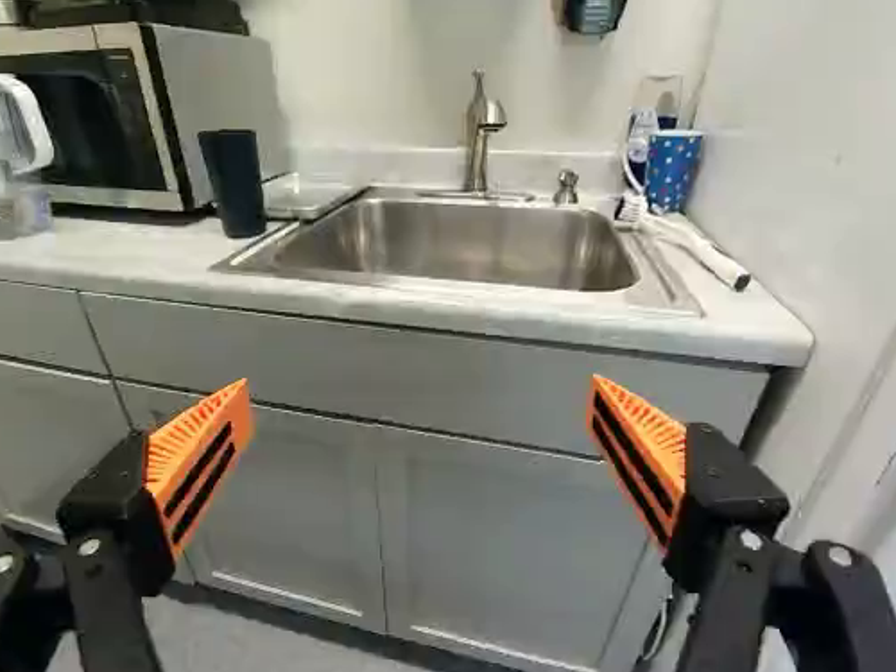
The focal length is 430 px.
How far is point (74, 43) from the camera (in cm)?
66.9
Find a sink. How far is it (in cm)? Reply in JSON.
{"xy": [456, 242], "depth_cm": 95.2}
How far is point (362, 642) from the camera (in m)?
0.915
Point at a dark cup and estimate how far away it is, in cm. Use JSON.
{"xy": [232, 183], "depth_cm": 68.1}
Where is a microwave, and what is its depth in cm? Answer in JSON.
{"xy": [214, 97], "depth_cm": 80.2}
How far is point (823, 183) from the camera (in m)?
0.435
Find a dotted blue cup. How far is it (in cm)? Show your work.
Position in the image: (674, 172)
Edge pixels: (648, 167), (696, 173)
Size in pixels = sqrt((696 - 648)^2 + (173 - 167)^2) = 48 px
Real size: about 8.4 cm
Depth = focal length * real size / size in pixels = 430 * 8.4 / 48 = 75.2 cm
